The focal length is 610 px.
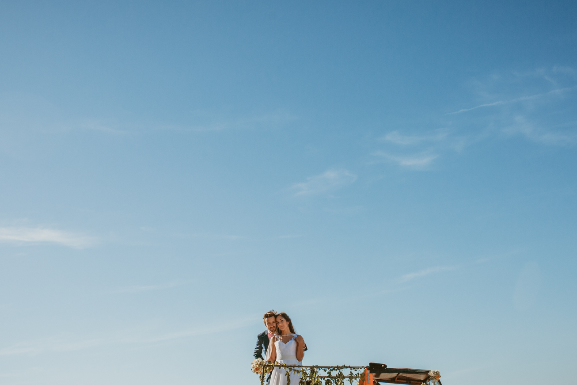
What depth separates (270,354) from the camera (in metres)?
10.1

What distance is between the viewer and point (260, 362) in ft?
31.7

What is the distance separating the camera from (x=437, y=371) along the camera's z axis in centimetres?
933

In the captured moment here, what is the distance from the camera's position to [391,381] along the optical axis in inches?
375

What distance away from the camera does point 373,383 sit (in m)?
9.01
